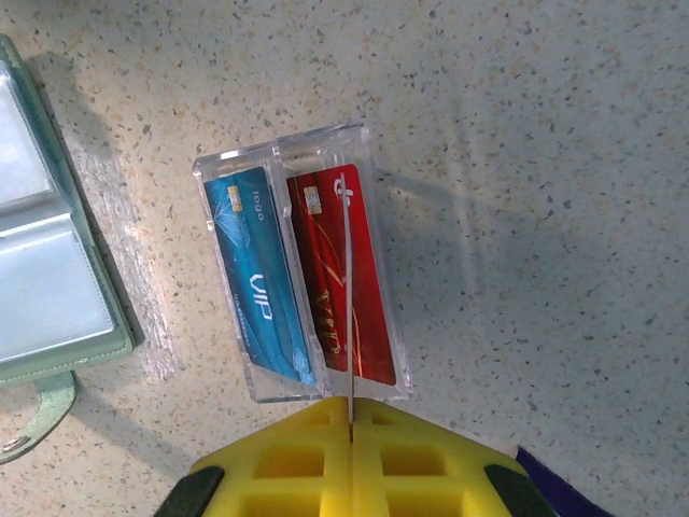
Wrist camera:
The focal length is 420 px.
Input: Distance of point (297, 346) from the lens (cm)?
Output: 17.3
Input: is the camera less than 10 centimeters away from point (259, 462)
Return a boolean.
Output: true
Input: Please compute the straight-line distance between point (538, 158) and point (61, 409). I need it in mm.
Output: 270
